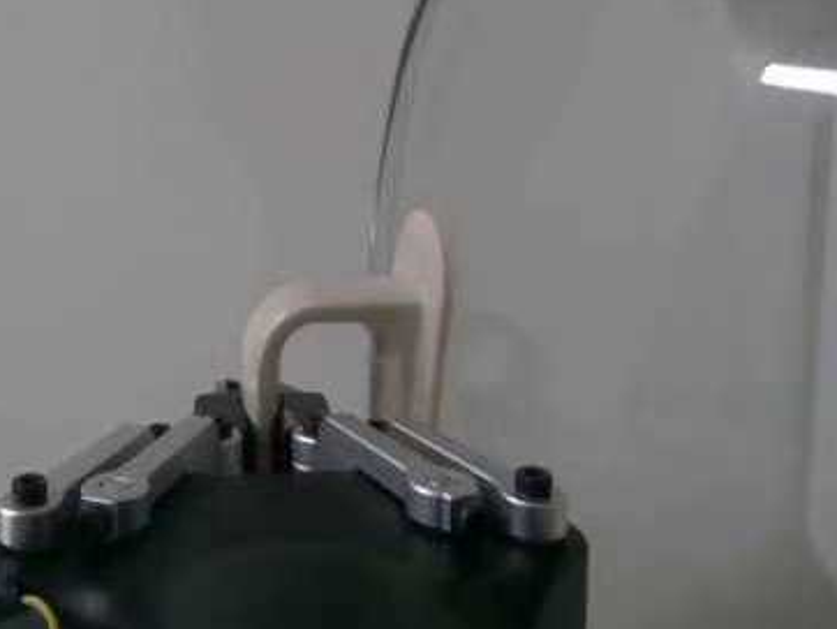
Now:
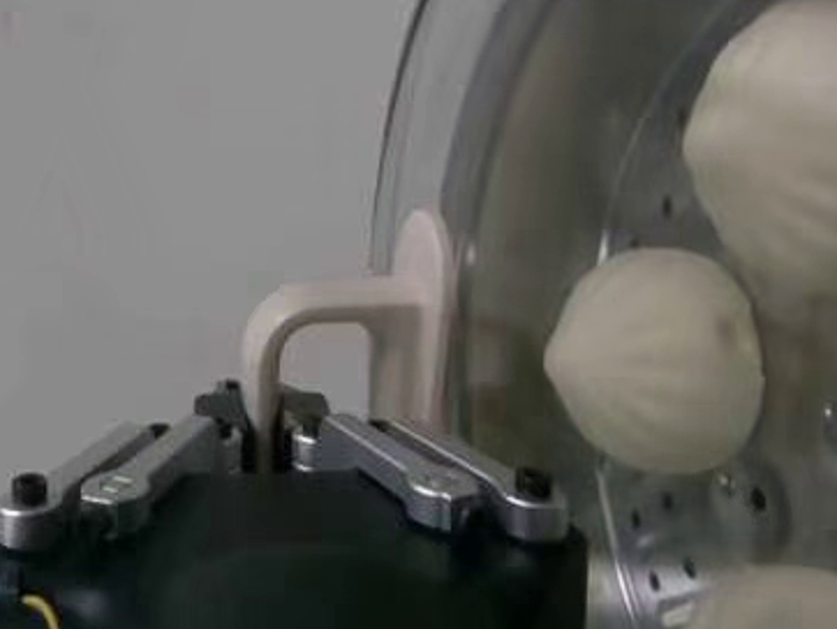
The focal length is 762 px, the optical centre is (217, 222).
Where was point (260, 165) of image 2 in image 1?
out of view
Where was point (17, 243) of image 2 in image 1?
out of view
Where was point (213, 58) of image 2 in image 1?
out of view
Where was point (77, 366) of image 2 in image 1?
out of view
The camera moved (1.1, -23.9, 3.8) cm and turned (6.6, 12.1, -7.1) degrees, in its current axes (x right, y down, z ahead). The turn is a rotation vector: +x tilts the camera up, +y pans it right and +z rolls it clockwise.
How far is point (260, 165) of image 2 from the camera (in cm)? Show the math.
In image 1: out of view, so can't triangulate
Depth ≈ 52.3 cm
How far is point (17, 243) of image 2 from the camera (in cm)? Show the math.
In image 1: out of view, so can't triangulate
Depth ≈ 52.8 cm
